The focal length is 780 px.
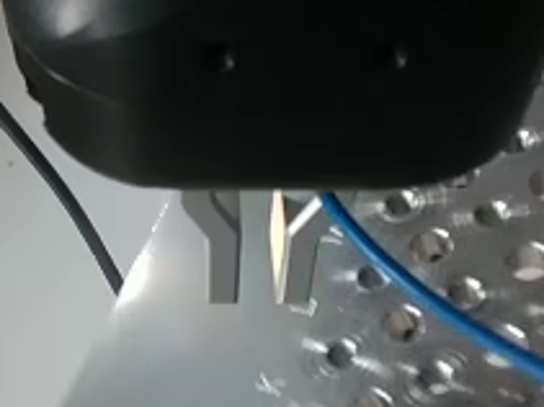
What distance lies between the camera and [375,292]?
17.5 cm

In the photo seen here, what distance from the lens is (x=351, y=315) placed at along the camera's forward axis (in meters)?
0.174

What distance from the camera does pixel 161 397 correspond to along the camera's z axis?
17.7 cm

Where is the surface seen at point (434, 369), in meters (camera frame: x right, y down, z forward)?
(0.033, 0.034, 0.161)

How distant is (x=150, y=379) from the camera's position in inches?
7.09

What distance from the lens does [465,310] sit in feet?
0.544

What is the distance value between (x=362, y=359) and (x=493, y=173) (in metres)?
0.053

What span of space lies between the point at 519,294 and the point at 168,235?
87mm

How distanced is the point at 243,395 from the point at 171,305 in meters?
0.032

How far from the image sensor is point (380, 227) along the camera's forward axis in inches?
7.29

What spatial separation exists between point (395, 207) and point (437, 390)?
0.153 ft

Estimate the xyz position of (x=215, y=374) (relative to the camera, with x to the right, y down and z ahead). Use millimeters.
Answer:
(-13, 39, 176)

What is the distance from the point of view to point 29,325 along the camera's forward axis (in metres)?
1.123

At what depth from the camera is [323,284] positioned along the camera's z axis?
7.10 inches

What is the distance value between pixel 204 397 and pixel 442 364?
0.170ft

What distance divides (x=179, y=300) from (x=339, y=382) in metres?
0.047

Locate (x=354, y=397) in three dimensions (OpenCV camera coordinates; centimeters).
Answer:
(1.7, 4.0, 16.2)

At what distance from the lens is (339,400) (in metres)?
0.163
